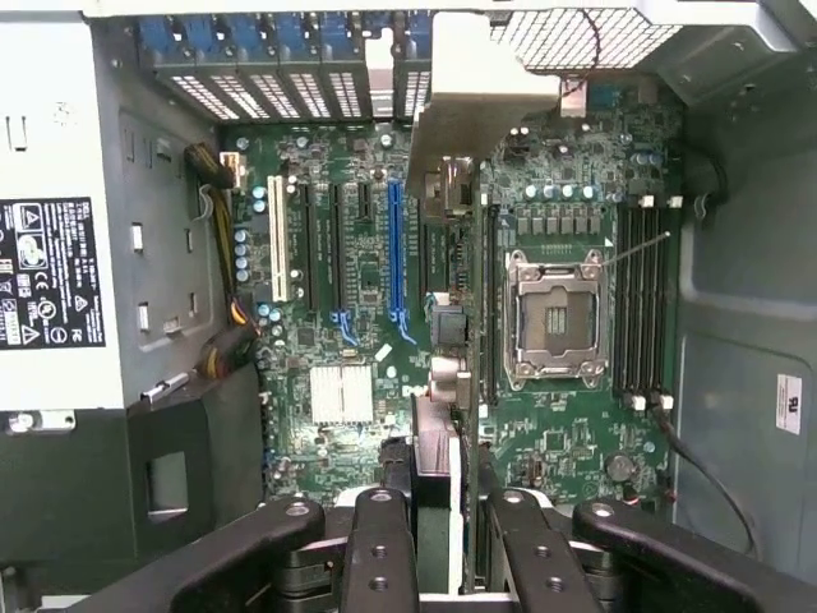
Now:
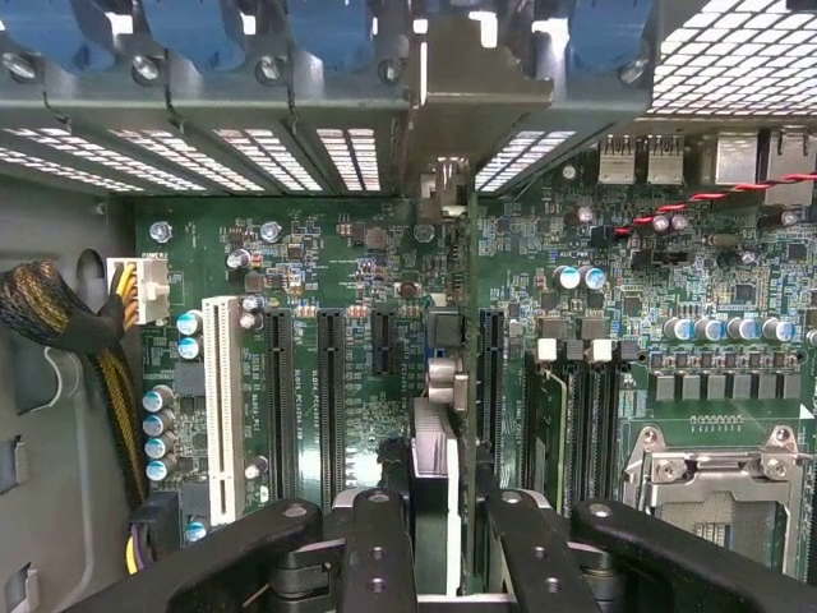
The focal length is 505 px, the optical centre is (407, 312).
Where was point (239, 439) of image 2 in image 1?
[287, 260]
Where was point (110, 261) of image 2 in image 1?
[221, 154]
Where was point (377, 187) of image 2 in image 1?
[359, 114]
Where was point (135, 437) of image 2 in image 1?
[230, 253]
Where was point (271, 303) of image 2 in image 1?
[303, 181]
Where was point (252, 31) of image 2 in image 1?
[308, 37]
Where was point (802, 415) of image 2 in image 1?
[605, 244]
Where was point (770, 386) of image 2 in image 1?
[582, 223]
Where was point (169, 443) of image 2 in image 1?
[247, 262]
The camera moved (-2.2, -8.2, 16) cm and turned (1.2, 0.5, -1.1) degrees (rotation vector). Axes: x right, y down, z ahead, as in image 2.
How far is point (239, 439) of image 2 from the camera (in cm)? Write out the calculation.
Same point in image 1: (287, 260)
Lens distortion: small
With the camera's turn undone = (287, 260) rotated by (-1.2, -0.5, 1.1) degrees = (283, 268)
Disparity in y = 268 - 439 = -171 px
Pixels from centre = 268 - 312 = -44 px
Depth = (focal length * move down - pixels from centre * move ahead) / disparity = (505 * (-8.2) - (-44) * 16) / (-171) = (-4141 - (-704)) / (-171) = -3437 / (-171) = 20.1 cm
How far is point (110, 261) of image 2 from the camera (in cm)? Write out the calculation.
Same point in image 1: (221, 154)
Lens distortion: small
With the camera's turn undone = (221, 154) rotated by (-1.2, -0.5, 1.1) degrees = (220, 161)
Disparity in x = 220 - 110 = 110 px
Pixels from centre = 220 - 407 = -187 px
Depth = (focal length * move right - pixels from centre * move ahead) / disparity = (505 * (-2.2) - (-187) * 16) / 110 = (-1111 - (-2992)) / 110 = 1881 / 110 = 17.1 cm
